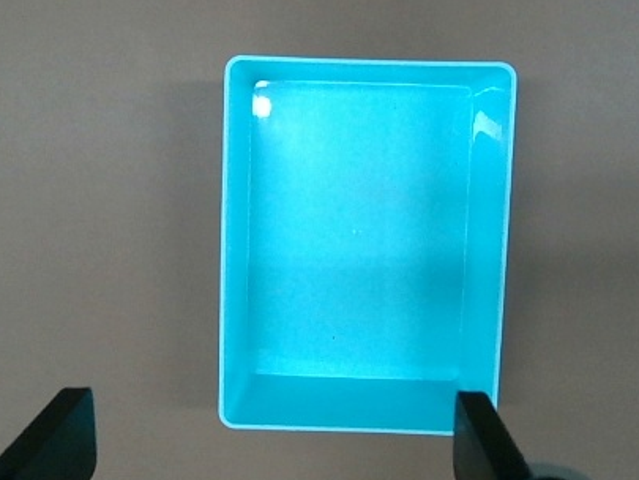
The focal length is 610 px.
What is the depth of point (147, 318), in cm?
62.8
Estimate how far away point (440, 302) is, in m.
0.623
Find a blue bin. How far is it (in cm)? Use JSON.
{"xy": [497, 86], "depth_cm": 53.7}
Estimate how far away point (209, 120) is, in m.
0.611
